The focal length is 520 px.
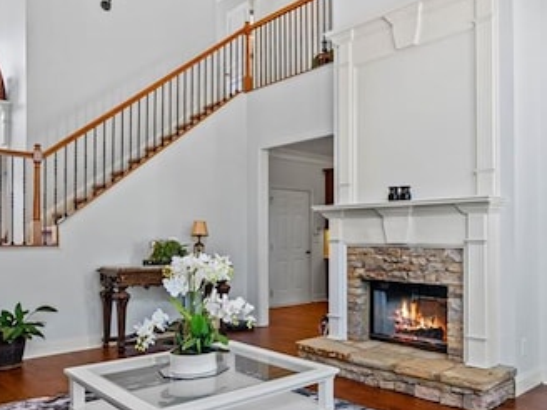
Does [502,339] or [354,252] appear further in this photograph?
[354,252]

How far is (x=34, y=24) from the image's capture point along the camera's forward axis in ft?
22.3

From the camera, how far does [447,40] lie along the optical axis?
4.26m

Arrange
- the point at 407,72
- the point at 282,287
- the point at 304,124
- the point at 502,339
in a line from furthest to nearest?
the point at 282,287
the point at 304,124
the point at 407,72
the point at 502,339

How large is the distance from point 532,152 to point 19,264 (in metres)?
4.96

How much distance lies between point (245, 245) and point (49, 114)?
2911 mm

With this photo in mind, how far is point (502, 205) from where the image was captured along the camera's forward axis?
384 centimetres

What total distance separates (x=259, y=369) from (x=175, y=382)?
1.67ft

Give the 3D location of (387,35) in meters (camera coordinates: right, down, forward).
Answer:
(1.07, -1.55, 4.78)

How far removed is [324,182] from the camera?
31.6 feet

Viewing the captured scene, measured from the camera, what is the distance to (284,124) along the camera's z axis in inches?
264

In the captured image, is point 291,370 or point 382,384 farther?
point 382,384

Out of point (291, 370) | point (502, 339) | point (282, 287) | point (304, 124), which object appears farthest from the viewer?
point (282, 287)

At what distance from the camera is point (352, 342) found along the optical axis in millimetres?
4724

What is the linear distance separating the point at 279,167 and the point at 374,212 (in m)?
4.34

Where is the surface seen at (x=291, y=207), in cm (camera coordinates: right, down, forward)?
(35, 6, 915)

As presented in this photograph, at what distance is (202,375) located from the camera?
2750mm

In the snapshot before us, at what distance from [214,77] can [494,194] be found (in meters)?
5.35

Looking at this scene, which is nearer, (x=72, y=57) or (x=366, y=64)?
(x=366, y=64)

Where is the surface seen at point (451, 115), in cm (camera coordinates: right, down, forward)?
(149, -74, 420)

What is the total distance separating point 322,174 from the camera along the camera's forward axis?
961 cm

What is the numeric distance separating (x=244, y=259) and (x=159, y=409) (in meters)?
4.88

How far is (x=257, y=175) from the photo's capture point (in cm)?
716
